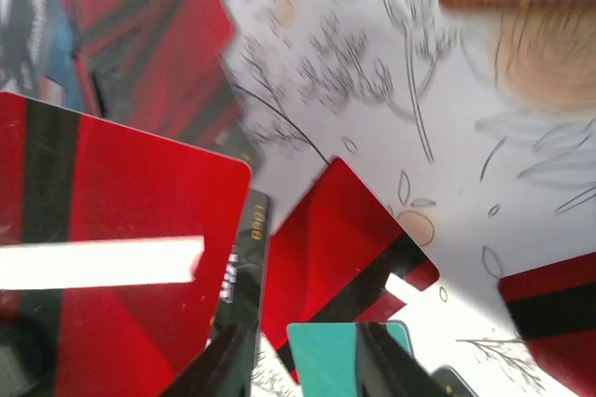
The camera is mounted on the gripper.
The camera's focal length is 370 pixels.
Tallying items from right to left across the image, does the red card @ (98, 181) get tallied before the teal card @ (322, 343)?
no

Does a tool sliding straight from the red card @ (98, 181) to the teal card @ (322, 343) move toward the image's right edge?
yes

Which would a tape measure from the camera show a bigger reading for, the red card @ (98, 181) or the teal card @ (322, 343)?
the teal card

